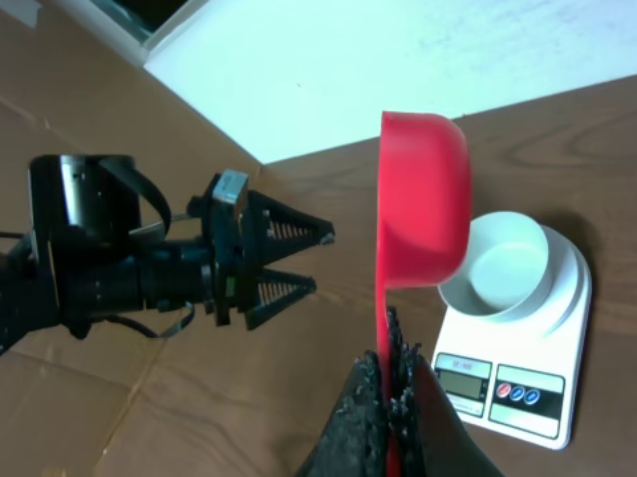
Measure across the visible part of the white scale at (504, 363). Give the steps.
Actual size ≈ 15.0 cm
Edge pixels: (444, 322), (583, 343)
Size in the image = sqrt((583 - 444)^2 + (343 - 322)^2) = 141 px
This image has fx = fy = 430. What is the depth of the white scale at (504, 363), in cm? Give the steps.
Distance from the camera = focal length * actual size / size in the image = 430 * 15.0 / 141 = 45.7 cm
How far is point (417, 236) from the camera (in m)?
0.101
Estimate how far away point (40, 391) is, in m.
0.808
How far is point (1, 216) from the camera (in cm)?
77.6
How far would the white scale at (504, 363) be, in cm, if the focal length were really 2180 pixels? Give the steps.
Distance from the camera = focal length * actual size / size in the image = 2180 * 15.0 / 141 = 231.9 cm
